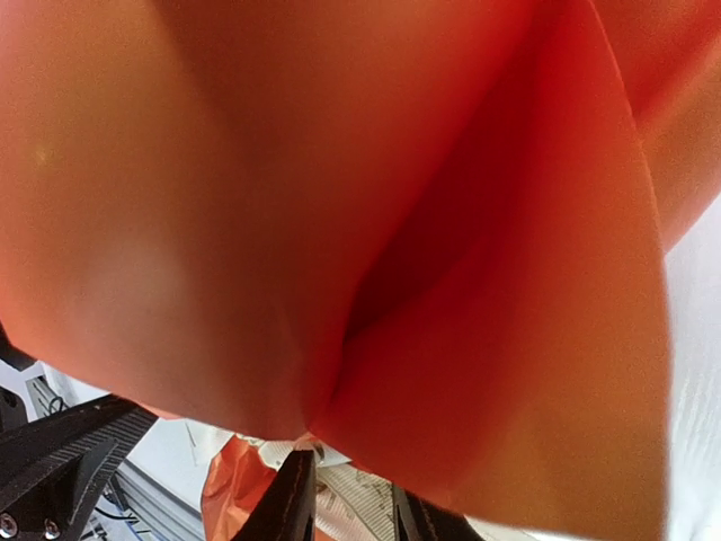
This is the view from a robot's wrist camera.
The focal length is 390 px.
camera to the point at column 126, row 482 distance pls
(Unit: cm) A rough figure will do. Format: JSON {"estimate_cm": 32}
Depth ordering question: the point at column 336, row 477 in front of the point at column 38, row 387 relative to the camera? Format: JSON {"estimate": true}
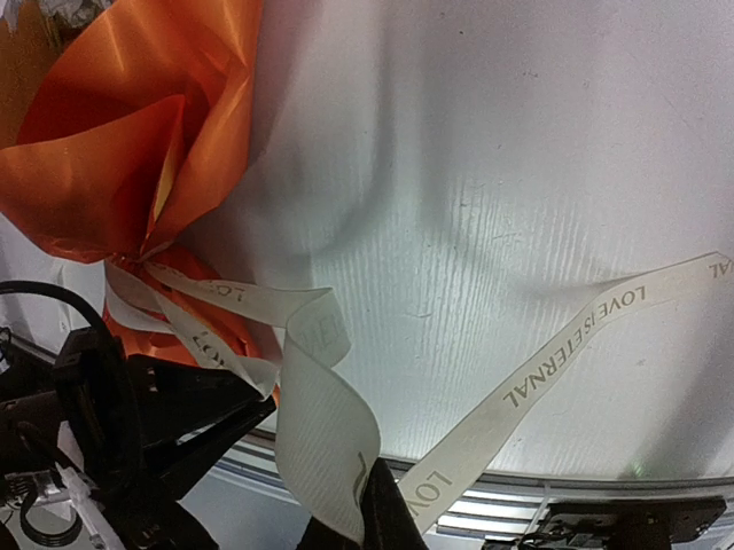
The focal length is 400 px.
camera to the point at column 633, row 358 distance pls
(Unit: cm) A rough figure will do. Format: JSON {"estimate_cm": 21}
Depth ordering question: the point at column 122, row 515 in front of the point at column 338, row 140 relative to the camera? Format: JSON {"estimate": true}
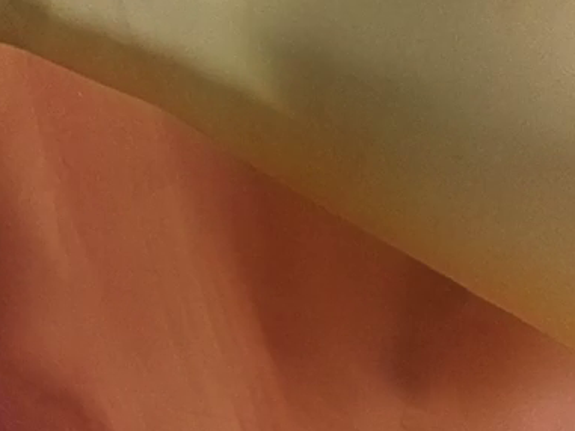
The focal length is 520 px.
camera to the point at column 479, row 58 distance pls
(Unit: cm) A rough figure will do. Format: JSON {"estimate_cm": 10}
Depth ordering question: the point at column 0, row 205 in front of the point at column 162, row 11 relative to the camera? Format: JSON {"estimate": false}
